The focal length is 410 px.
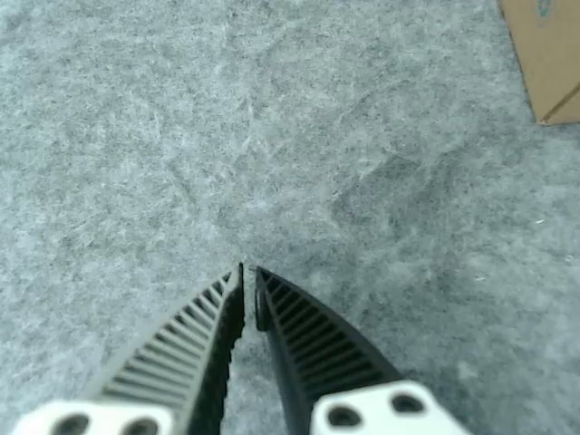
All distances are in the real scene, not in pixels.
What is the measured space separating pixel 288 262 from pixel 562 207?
106mm

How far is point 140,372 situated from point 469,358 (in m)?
0.11

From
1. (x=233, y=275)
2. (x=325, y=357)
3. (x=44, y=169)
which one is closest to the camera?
(x=325, y=357)

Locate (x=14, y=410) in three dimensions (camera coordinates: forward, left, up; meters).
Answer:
(0.146, 0.099, -0.068)

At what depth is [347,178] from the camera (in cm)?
16.2

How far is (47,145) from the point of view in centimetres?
17.3

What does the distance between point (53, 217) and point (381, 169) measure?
0.435 ft

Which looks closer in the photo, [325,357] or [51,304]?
[325,357]

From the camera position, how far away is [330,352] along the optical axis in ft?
0.30

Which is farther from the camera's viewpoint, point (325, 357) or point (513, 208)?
point (513, 208)

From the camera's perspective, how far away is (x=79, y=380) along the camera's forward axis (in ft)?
0.48

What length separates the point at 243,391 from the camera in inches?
5.63

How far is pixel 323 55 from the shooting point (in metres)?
0.18

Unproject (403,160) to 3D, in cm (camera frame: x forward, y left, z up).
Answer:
(16.4, -4.6, 2.4)

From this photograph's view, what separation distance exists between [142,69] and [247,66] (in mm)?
47

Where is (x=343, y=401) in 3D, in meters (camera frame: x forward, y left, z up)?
(0.073, -0.010, -0.032)

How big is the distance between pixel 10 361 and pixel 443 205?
6.78 inches

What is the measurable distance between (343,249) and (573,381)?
3.48 inches

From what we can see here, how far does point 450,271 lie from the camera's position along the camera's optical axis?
0.491 feet

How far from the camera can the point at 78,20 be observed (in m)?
0.19

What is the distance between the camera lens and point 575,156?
6.35 inches

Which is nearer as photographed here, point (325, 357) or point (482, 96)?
point (325, 357)

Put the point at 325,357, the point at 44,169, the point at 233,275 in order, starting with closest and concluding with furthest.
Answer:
the point at 325,357
the point at 233,275
the point at 44,169
